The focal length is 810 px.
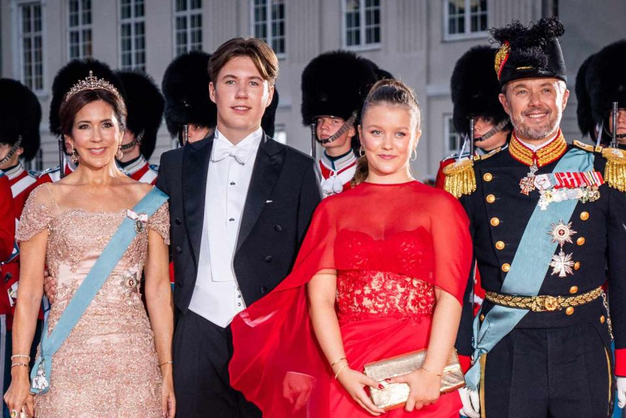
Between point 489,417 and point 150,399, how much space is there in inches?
49.8

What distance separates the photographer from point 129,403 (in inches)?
119

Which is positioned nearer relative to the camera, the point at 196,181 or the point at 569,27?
the point at 196,181

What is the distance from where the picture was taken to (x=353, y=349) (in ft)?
8.79

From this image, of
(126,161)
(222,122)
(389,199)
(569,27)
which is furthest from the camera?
(569,27)

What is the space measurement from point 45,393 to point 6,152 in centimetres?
355

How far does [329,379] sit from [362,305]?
0.89 feet

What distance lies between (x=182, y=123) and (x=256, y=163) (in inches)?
103

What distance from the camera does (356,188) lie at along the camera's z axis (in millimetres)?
2914

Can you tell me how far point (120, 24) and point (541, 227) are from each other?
686 inches

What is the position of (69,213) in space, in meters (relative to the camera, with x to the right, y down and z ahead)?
(-0.94, 0.02, 3.10)

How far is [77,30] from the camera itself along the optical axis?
19469mm

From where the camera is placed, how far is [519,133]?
3.05 m

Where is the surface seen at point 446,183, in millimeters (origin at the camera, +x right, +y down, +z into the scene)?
(518, -97, 3139)

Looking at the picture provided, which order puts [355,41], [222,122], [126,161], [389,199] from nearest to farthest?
[389,199] → [222,122] → [126,161] → [355,41]

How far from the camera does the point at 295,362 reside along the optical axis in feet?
9.41

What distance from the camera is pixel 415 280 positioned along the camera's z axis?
8.89ft

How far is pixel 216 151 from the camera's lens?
3322 millimetres

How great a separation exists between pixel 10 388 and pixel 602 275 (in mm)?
2227

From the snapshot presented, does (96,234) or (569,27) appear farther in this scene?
(569,27)

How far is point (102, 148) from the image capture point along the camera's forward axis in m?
3.23

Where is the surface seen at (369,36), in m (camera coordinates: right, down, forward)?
(1.08, -3.29, 15.47)

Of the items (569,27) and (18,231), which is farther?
(569,27)
